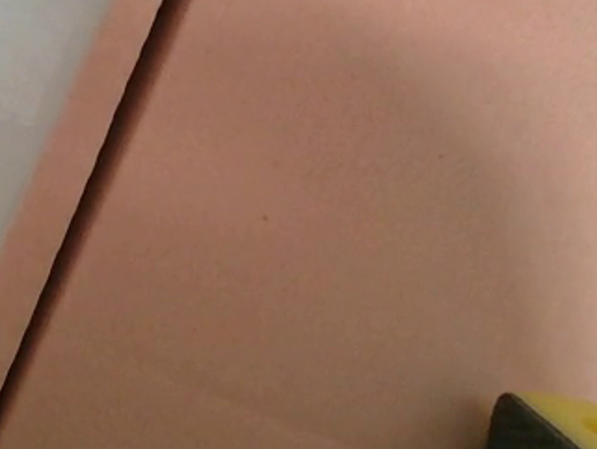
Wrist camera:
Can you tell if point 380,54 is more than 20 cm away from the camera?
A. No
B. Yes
A
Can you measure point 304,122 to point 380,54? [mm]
14 mm
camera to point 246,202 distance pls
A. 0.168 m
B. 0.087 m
B
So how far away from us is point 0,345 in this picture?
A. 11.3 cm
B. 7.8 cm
B
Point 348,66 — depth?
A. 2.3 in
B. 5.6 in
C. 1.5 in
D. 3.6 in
D
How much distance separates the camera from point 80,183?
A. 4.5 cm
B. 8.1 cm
B
